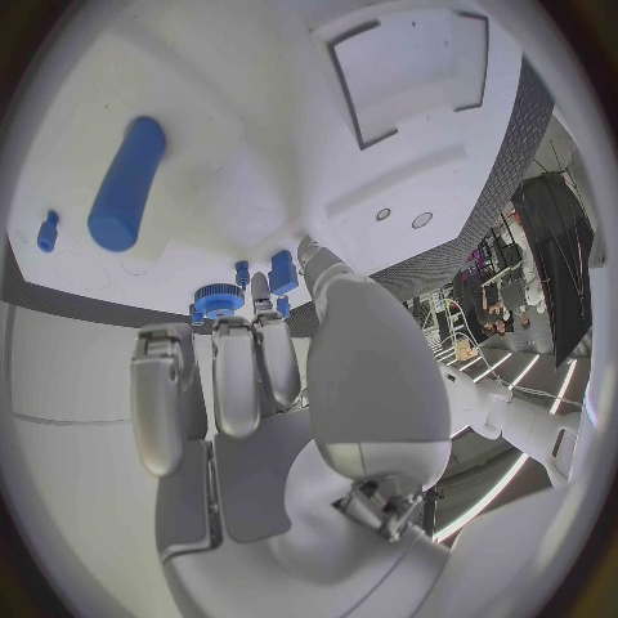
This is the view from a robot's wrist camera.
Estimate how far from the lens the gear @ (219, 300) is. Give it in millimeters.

~186 mm

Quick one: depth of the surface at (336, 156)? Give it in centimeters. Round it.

~9 cm

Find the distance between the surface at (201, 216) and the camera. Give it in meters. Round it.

~0.10 m

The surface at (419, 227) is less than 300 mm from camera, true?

yes

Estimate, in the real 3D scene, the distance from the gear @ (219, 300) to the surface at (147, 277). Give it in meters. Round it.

~0.08 m

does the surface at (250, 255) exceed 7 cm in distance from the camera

yes

